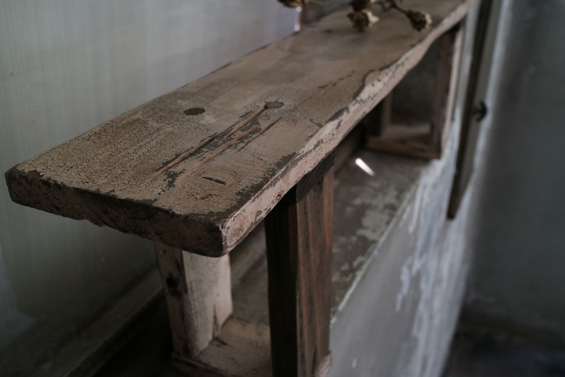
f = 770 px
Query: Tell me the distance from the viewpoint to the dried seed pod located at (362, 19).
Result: It's 110.2 centimeters away.
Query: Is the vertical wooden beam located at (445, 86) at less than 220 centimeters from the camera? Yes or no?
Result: yes
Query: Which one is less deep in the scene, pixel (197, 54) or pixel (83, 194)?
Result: Pixel (83, 194).
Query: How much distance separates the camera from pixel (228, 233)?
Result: 70.7 centimeters or so.
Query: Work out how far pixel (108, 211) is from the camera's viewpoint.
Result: About 72.8 centimeters from the camera.
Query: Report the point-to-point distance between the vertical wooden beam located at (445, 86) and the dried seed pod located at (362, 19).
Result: Roughly 42.1 centimeters in a straight line.
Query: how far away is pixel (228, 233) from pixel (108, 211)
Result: I get 11.9 centimeters.
